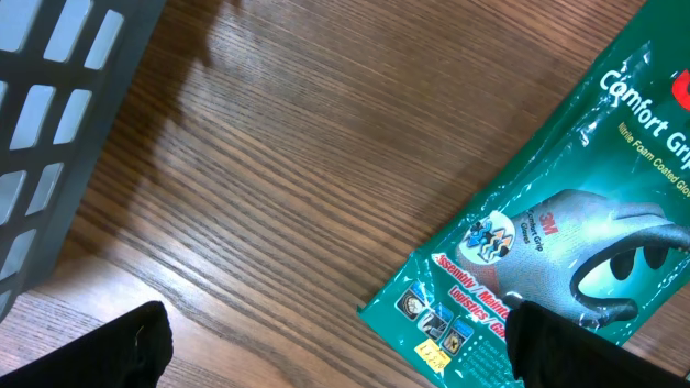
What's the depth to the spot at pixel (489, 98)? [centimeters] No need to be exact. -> 20 cm
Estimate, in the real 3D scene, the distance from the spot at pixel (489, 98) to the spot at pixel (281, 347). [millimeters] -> 197 mm
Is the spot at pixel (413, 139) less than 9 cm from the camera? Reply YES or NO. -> NO
